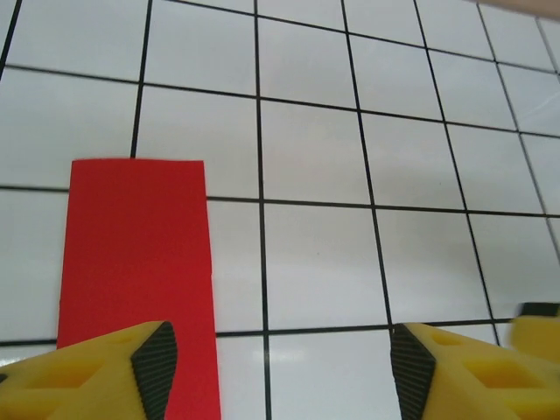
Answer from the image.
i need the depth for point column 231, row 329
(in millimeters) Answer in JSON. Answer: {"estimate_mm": 239}
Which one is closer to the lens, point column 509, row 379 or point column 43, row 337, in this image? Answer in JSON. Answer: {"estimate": "point column 509, row 379"}
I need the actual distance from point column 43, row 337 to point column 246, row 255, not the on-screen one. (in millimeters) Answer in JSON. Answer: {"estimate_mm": 137}
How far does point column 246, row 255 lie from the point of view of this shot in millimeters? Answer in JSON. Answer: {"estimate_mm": 259}
